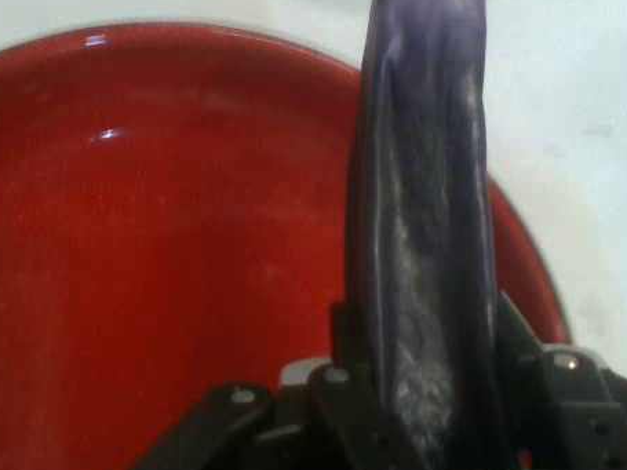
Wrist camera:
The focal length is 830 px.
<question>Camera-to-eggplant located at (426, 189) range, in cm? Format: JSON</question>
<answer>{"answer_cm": 17.2}</answer>
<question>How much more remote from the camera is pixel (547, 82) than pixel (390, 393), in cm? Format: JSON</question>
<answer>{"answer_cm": 20.9}</answer>
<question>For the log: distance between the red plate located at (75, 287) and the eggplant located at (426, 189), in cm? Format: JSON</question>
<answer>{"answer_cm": 15.2}</answer>
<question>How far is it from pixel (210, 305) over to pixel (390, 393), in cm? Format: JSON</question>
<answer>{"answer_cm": 13.8}</answer>
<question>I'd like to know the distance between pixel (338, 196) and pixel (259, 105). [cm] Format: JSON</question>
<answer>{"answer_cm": 4.5}</answer>
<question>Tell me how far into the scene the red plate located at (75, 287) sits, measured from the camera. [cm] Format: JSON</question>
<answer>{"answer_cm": 28.0}</answer>
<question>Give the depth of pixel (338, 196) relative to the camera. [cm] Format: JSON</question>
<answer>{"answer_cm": 31.2}</answer>
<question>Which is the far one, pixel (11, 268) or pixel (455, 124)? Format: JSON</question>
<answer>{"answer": "pixel (11, 268)"}</answer>
